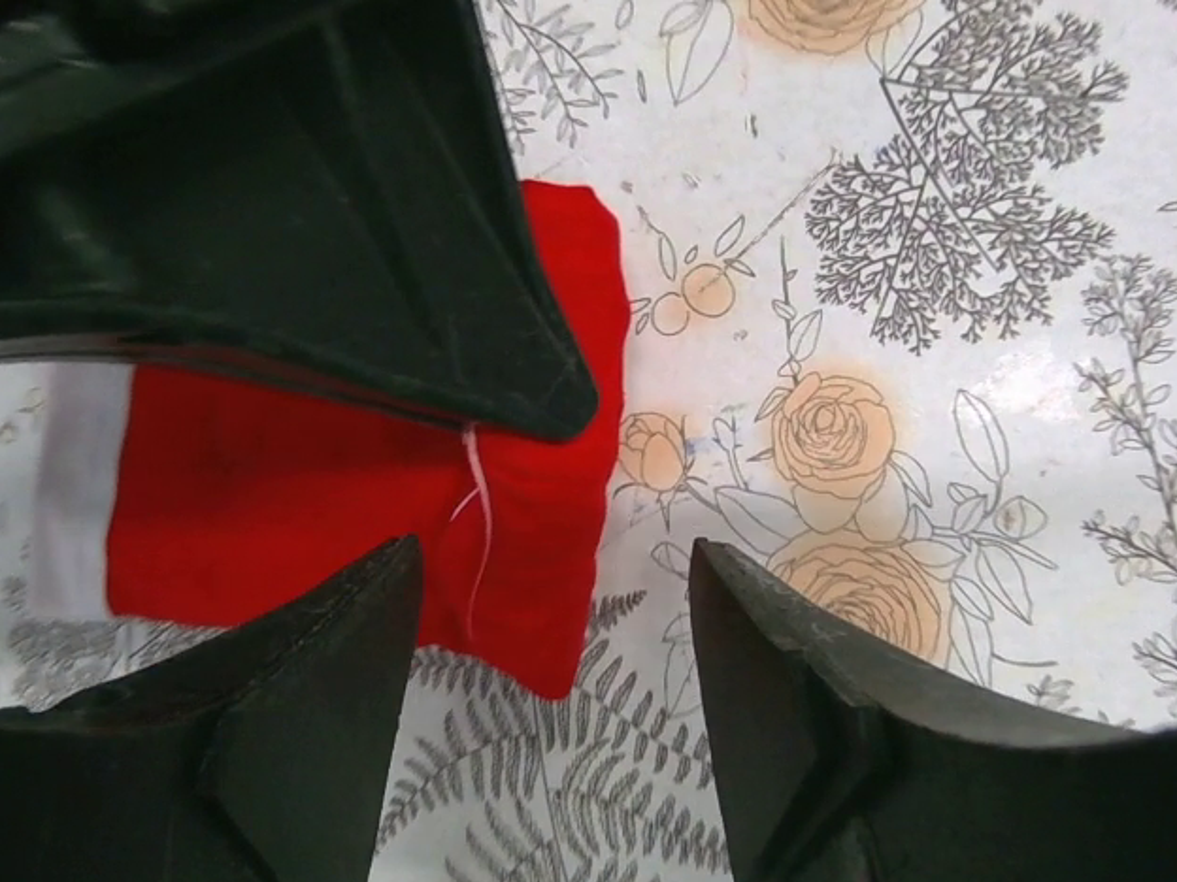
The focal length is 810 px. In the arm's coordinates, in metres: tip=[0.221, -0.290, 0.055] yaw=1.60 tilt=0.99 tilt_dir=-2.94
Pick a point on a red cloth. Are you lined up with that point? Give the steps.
Red cloth: at (274, 479)
Where the gripper would land, going straight down: (557, 561)
Error right in the picture ~ -0.077 m
Error up in the picture ~ 0.019 m
Picture right, in the arm's axes = (cos(yaw), sin(yaw)) = (cos(1.60), sin(1.60)) = (-0.029, 1.000)
Picture up, in the arm's axes = (-sin(yaw), cos(yaw)) = (-1.000, -0.029)
Move = error right * picture right + error up * picture up = -0.077 * (-0.029, 1.000) + 0.019 * (-1.000, -0.029) = (-0.017, -0.078) m
Goal = tip + move = (0.221, -0.290) + (-0.017, -0.078) = (0.204, -0.368) m
Distance to move = sqrt((-0.017)**2 + (-0.078)**2) = 0.080 m
Lined up (within 0.02 m)? 0.080 >= 0.02, so no
